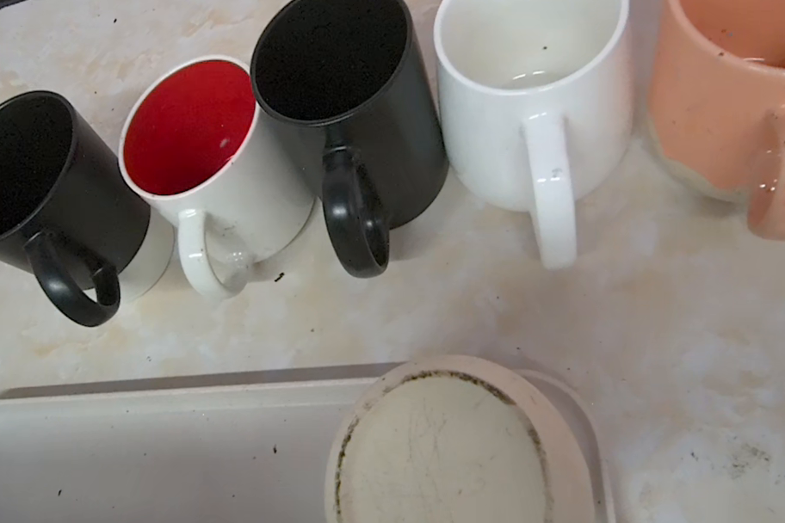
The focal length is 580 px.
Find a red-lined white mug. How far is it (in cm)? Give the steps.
Location: (228, 220)
Endpoints: (158, 79), (269, 256)
Apparent size = sqrt((269 - 158)**2 + (256 - 79)**2) = 209 px
Actual size ~ 11.1 cm
Distance from the camera = focal length * actual size / apparent size = 580 * 11.1 / 209 = 30.8 cm
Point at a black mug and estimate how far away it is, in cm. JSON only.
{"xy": [336, 70], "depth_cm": 31.2}
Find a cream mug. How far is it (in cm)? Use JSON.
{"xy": [532, 15], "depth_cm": 29.4}
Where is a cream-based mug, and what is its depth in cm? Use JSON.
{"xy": [457, 485], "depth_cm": 17.6}
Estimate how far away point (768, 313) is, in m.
0.252
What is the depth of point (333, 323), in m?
0.320
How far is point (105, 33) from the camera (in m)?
0.496
